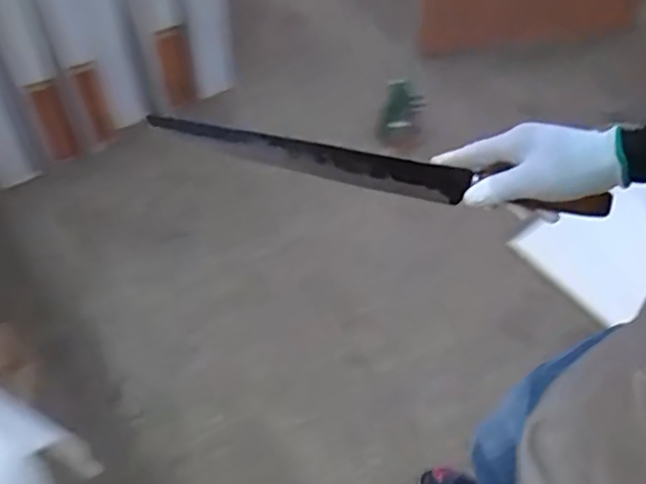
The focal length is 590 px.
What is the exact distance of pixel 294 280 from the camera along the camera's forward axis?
1536 millimetres

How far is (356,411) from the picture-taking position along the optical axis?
4.612 ft

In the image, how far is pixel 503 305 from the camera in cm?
157.3

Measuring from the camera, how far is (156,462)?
1.329 m

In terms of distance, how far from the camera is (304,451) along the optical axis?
1358 mm

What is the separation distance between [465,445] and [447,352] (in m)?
0.232

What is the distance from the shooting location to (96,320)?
155.7 centimetres

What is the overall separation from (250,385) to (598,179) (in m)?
1.116

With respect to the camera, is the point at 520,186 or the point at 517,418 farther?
the point at 517,418

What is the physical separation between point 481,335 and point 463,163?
1.063m

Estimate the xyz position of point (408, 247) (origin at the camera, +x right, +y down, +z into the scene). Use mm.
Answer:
(231, 16, 1604)

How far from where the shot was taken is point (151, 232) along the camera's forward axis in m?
1.755

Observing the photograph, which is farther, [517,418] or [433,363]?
[433,363]

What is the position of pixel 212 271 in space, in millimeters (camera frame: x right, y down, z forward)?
(-327, 88, 1751)

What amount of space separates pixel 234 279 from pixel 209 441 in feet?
1.674

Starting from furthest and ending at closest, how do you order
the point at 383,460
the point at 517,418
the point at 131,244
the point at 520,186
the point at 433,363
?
1. the point at 131,244
2. the point at 433,363
3. the point at 383,460
4. the point at 517,418
5. the point at 520,186

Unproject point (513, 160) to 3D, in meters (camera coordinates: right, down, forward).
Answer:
(0.174, -0.074, 0.541)

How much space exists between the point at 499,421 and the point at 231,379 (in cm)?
89.1

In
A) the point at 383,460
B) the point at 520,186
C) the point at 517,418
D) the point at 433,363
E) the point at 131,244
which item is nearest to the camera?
the point at 520,186

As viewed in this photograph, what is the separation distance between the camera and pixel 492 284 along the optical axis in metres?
1.592

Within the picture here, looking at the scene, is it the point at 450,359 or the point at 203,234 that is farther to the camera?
the point at 203,234

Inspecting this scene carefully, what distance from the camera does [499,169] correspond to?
0.546 metres

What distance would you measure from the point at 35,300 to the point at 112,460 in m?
0.500
